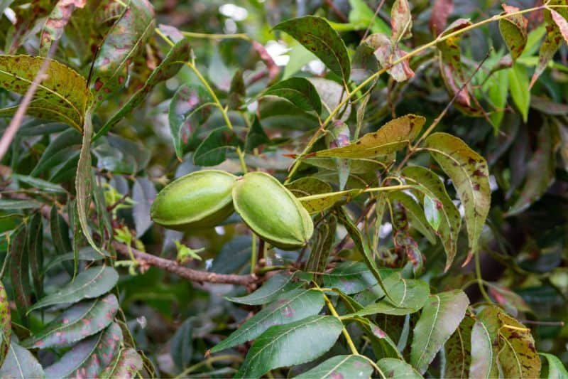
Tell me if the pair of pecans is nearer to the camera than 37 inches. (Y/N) Y
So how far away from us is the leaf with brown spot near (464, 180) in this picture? 17.4 inches
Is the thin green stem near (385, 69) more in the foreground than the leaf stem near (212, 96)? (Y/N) Y
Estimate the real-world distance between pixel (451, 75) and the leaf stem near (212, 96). 4.8 inches
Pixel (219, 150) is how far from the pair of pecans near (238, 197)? 3.9 inches
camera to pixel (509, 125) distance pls 23.9 inches
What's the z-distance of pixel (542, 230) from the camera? 26.3 inches
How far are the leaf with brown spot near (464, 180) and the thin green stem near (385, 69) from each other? 2.4 inches
